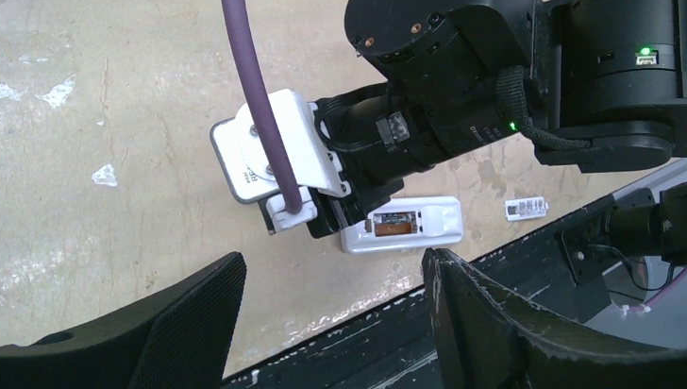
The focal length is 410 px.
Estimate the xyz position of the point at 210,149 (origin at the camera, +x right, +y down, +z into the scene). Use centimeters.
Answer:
(-11.2, -3.8, 34.8)

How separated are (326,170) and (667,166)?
630 millimetres

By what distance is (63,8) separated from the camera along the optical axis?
32.2 cm

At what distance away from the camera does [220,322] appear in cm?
11.6

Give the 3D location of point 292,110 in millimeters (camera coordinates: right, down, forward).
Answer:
(-24, -40, 194)

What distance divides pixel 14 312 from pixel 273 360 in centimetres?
18.5

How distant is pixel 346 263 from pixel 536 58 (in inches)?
9.97

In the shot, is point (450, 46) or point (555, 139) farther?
point (555, 139)

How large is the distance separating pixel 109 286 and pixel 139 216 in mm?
55

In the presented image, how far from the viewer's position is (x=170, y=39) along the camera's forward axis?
34.8 cm

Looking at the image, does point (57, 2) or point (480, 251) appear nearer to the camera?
point (57, 2)

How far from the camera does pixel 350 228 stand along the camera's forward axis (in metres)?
0.36

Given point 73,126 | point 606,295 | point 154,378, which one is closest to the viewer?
point 154,378

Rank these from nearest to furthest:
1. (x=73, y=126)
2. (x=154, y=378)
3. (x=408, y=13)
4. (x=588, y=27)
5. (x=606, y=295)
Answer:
(x=154, y=378), (x=408, y=13), (x=588, y=27), (x=73, y=126), (x=606, y=295)

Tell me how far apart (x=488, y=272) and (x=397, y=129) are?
0.883 ft

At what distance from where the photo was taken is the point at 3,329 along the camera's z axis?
0.28 meters

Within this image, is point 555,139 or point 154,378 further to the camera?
point 555,139

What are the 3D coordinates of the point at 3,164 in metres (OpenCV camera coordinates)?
(-0.240, -0.021, 0.295)

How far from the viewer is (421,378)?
0.38 meters

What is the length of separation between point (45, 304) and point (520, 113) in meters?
0.33

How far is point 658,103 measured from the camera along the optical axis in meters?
0.16

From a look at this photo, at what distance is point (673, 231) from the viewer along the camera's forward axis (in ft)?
1.34

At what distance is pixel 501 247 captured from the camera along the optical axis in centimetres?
45.1
